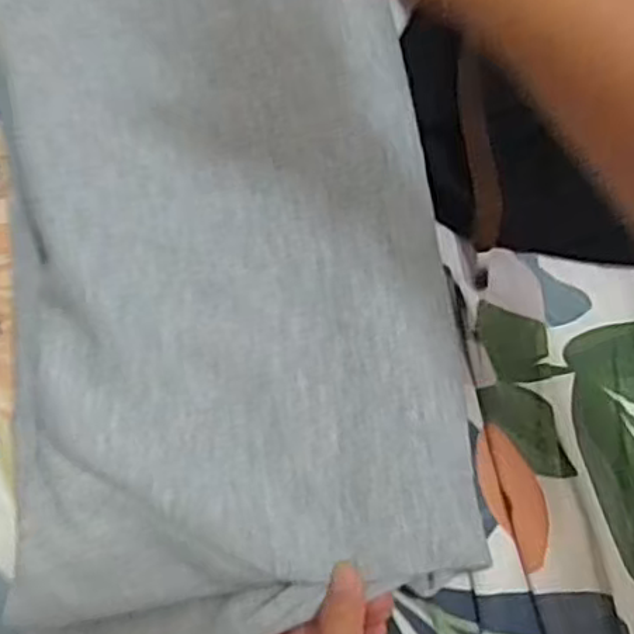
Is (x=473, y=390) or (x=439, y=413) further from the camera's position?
(x=473, y=390)

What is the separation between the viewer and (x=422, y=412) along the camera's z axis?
412mm

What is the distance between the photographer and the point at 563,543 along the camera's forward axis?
446 millimetres

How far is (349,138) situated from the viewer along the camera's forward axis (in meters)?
0.454

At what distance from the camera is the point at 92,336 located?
1.346 feet

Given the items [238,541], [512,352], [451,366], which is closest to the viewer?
[238,541]

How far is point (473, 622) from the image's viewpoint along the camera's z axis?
16.80 inches

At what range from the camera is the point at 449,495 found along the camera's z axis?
0.405m

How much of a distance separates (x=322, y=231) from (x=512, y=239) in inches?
5.52

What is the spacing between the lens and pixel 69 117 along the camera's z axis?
0.462 m

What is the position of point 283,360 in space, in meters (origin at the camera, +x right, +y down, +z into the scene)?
(-0.018, 0.024, 0.422)

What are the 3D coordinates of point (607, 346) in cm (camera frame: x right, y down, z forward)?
(17.5, 2.0, 48.7)

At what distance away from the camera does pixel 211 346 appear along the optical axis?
422 mm

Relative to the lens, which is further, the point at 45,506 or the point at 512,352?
the point at 512,352

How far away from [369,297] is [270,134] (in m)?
0.109

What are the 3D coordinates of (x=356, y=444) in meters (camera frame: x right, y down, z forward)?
(0.020, 0.068, 0.410)

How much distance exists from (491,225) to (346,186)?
0.320 ft

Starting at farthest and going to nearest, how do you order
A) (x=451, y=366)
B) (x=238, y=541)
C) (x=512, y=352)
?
(x=512, y=352) > (x=451, y=366) > (x=238, y=541)

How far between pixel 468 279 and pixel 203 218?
16.5 cm

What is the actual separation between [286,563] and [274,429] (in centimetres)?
7.0

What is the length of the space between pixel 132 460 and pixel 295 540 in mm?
95

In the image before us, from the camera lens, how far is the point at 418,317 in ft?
1.397

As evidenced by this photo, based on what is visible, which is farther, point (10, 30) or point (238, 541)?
point (10, 30)
